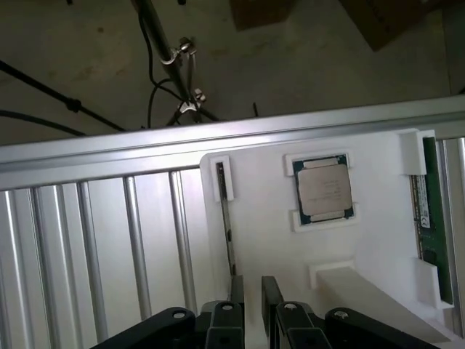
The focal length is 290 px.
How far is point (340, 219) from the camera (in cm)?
23.7
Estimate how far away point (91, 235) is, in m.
0.24
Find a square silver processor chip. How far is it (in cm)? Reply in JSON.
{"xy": [325, 194], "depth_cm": 23.2}
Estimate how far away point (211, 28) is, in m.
1.10
